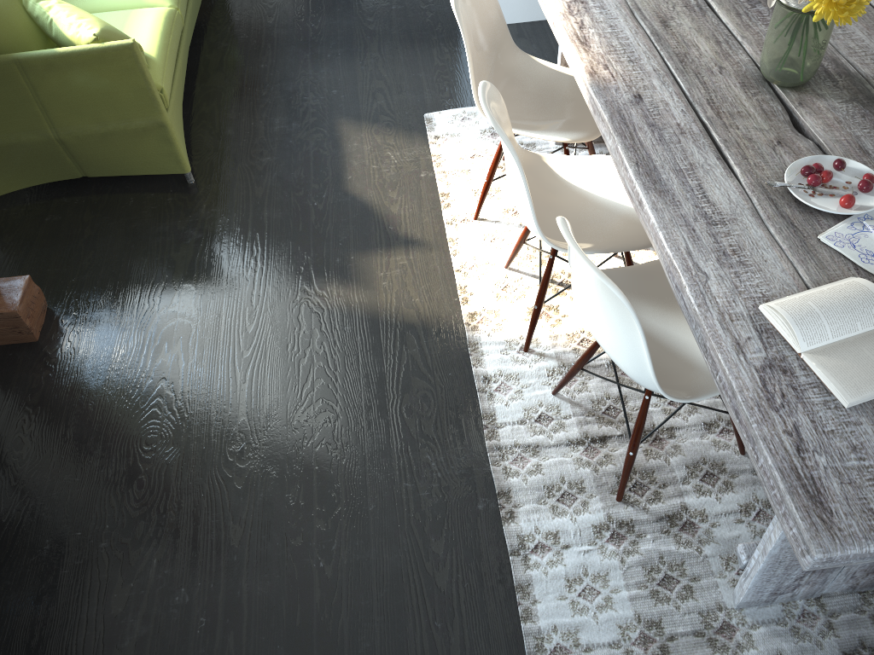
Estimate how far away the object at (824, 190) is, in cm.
163.3
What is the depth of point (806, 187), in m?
1.615
